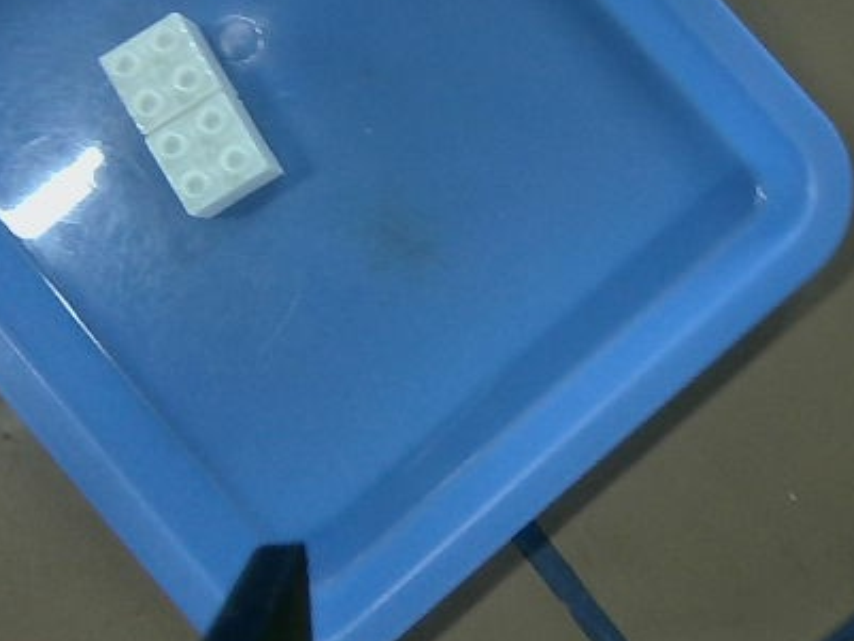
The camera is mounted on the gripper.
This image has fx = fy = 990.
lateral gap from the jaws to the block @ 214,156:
left by 130 mm
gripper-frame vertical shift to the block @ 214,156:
up by 52 mm
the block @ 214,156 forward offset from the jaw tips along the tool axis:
213 mm
